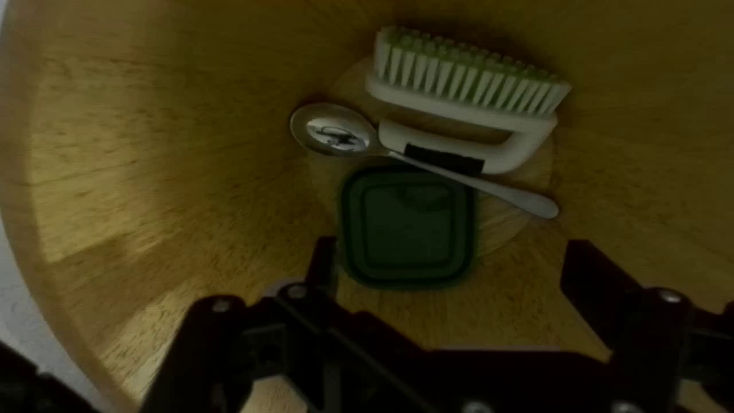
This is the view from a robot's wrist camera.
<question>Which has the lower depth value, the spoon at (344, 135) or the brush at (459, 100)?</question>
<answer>The brush</answer>
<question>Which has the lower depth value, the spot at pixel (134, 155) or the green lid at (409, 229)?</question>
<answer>The spot at pixel (134, 155)</answer>
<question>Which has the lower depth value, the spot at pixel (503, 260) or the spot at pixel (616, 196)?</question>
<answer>The spot at pixel (616, 196)</answer>
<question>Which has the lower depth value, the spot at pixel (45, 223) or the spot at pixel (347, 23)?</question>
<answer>The spot at pixel (45, 223)</answer>
